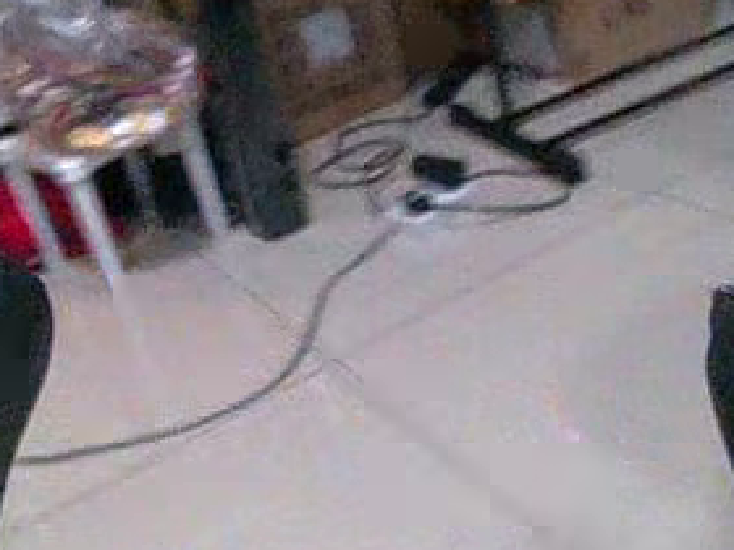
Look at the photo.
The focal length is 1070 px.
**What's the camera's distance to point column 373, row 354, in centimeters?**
132.5

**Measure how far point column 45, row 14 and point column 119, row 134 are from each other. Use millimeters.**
189

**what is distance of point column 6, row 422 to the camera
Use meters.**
0.086

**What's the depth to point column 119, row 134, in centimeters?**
146.3

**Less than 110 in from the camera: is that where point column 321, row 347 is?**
yes

